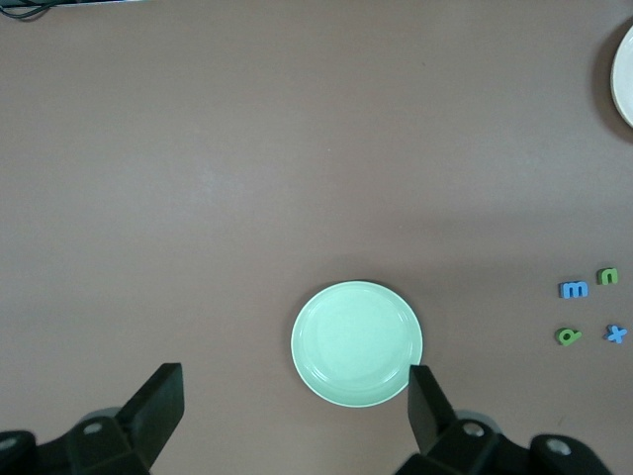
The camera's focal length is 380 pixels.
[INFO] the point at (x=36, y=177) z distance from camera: 59.9 cm.
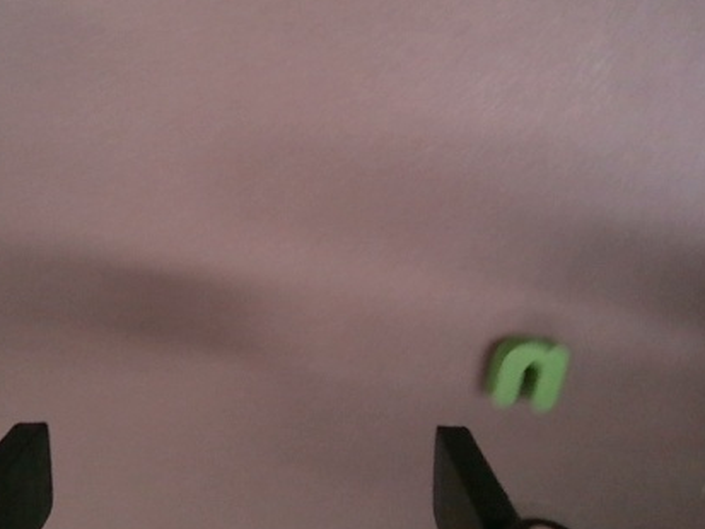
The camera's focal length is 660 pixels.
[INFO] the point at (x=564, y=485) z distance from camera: 26.6 cm.
